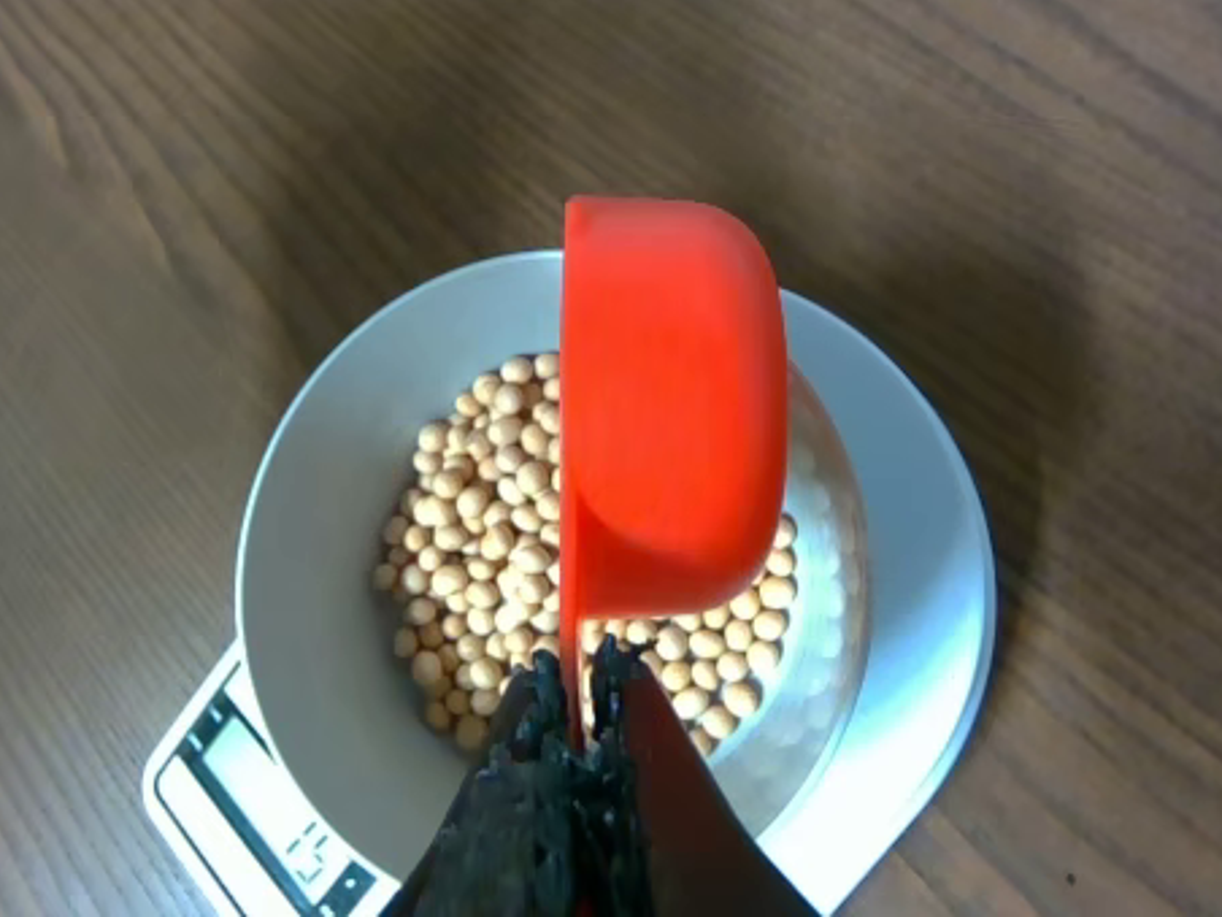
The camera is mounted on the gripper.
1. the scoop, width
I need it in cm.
About 2.6 centimetres.
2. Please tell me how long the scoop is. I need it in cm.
About 5.3 centimetres.
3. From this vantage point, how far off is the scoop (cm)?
About 10.3 centimetres.
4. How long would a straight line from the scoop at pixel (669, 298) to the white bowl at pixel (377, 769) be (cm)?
About 12.2 centimetres.
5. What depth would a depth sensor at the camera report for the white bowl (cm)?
About 17.6 centimetres.
